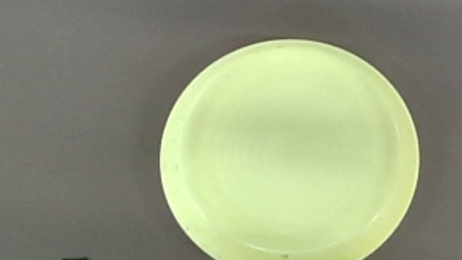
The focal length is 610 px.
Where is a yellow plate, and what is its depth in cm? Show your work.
Position in the image: (288, 158)
Opposite edges: (160, 159), (417, 159)
Apparent span = 417 − 160 = 257 px
Real span ≈ 18.6 cm
Distance = focal length × real span ÷ apparent span = 610 × 18.6 ÷ 257 = 44.1 cm
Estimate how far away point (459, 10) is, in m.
0.431
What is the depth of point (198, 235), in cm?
44.9
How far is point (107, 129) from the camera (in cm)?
44.3
